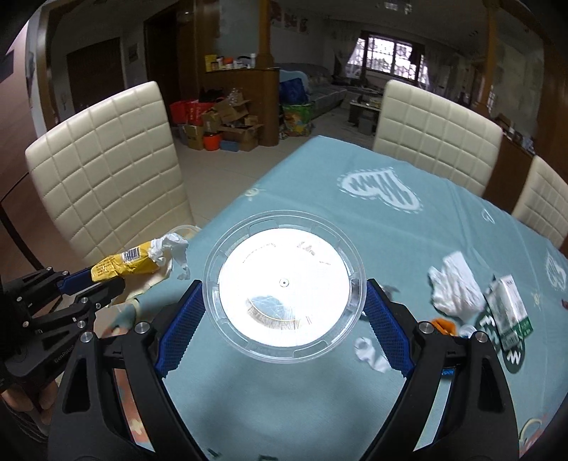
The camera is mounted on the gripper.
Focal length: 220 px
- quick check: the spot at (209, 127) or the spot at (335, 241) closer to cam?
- The spot at (335, 241)
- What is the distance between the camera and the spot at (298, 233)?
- 5.4 inches
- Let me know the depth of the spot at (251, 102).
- 77.9 inches
